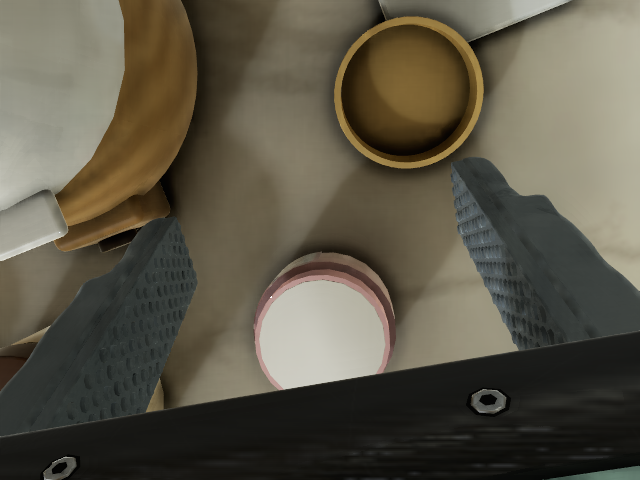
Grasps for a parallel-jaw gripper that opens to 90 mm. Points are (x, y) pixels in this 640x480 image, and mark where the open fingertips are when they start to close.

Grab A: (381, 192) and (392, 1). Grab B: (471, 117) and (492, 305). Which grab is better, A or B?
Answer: A

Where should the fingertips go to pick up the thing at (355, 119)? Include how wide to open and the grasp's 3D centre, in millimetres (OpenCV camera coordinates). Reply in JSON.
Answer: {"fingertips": [[323, 55], [487, 145]], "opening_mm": 82, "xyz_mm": [37, -61, 263]}

